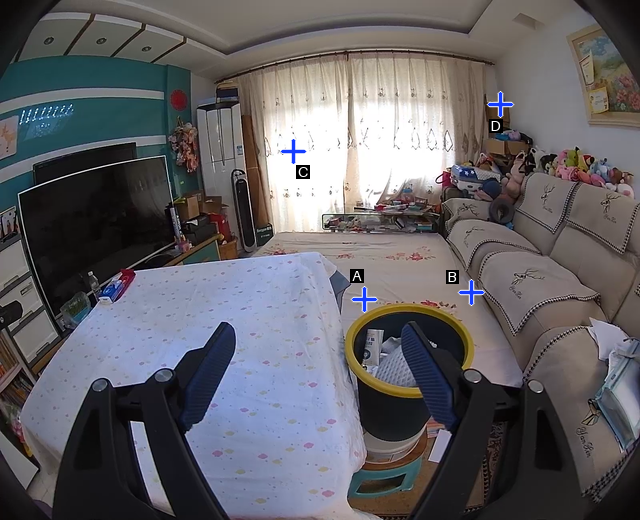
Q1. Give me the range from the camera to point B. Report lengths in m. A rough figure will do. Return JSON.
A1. {"result_m": 1.3}

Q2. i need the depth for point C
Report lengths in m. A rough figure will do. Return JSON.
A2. {"result_m": 2.7}

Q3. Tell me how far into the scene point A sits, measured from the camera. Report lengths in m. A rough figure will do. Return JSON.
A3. {"result_m": 1.4}

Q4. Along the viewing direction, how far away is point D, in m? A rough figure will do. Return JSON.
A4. {"result_m": 1.7}

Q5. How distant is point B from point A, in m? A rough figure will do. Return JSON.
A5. {"result_m": 0.7}

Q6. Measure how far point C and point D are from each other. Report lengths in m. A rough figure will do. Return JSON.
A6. {"result_m": 2.6}

